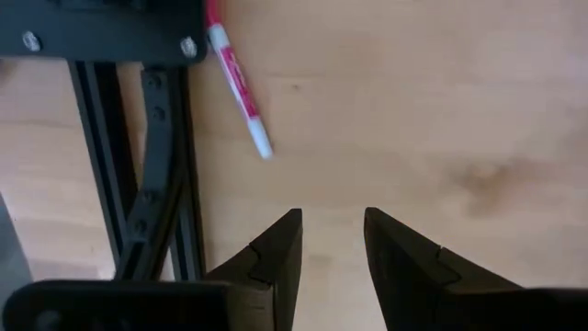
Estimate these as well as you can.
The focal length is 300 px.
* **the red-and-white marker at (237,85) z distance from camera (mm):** 206
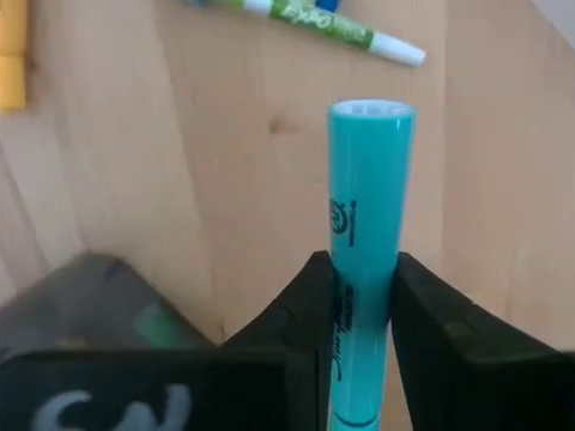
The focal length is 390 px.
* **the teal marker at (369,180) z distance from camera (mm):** 79
